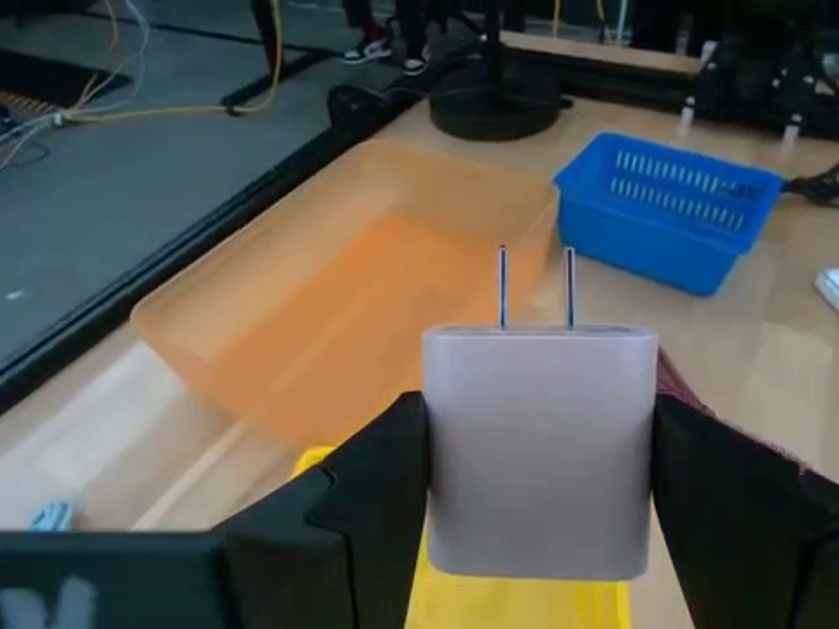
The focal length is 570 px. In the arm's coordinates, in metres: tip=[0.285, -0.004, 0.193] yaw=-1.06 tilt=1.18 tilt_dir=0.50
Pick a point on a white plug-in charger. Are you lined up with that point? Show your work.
White plug-in charger: pixel (539, 390)
Going straight down, the gripper lands at: (520, 419)
Gap right in the image: about 0.002 m
Gap up in the image: about -0.003 m
Image right, in the arm's axes = (cos(yaw), sin(yaw)) = (cos(-1.06), sin(-1.06)) = (0.489, -0.872)
Image up, in the arm's axes = (-sin(yaw), cos(yaw)) = (0.872, 0.489)
Move = gap right * image right + gap up * image up = 0.002 * (0.489, -0.872) + (-0.003) * (0.872, 0.489) = (-0.002, -0.003) m
Target = tip + move = (0.285, -0.004) + (-0.002, -0.003) = (0.283, -0.007) m
Length of the move = sqrt((-0.002)^2 + (-0.003)^2) = 0.004 m
Lined up (within 0.02 m)? 0.004 < 0.02, so yes
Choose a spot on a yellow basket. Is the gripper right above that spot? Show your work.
Yellow basket: pixel (453, 601)
Going straight down, the gripper lands at: (520, 419)
Gap right in the image: about -0.015 m
Gap up in the image: about 0.044 m (measured in the arm's xy plane; from this camera angle, the point appears below the landing spot)
Image right, in the arm's axes = (cos(yaw), sin(yaw)) = (cos(-1.06), sin(-1.06)) = (0.489, -0.872)
Image up, in the arm's axes = (-sin(yaw), cos(yaw)) = (0.872, 0.489)
Move = gap right * image right + gap up * image up = -0.015 * (0.489, -0.872) + 0.044 * (0.872, 0.489) = (0.031, 0.035) m
Target = tip + move = (0.285, -0.004) + (0.031, 0.035) = (0.316, 0.031) m
Length of the move = sqrt(0.031^2 + 0.035^2) = 0.047 m
Lined up (within 0.02 m)? 0.047 >= 0.02, so no
